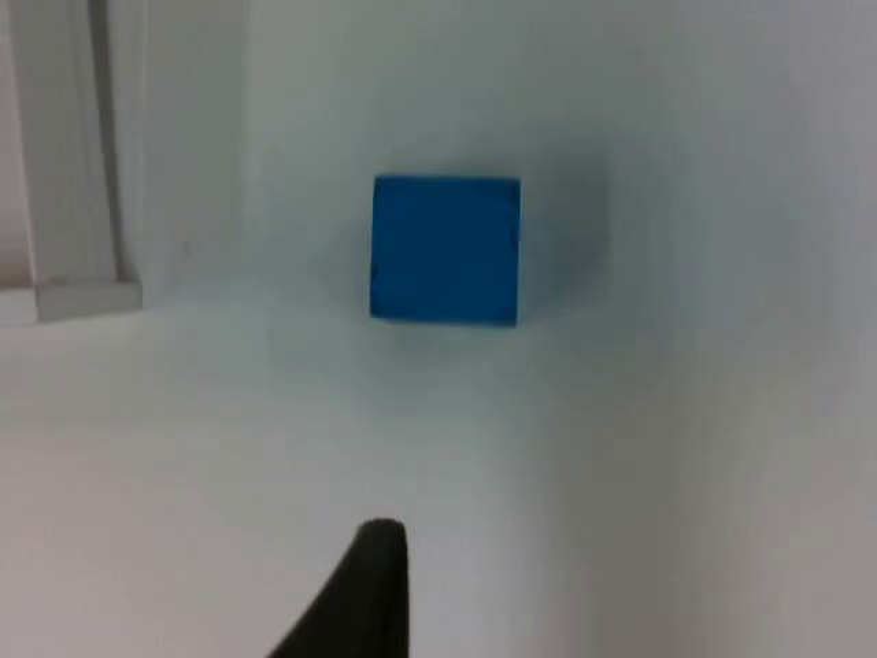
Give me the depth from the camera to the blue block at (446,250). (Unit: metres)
0.278 m
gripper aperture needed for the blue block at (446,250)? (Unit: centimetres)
4.9 cm
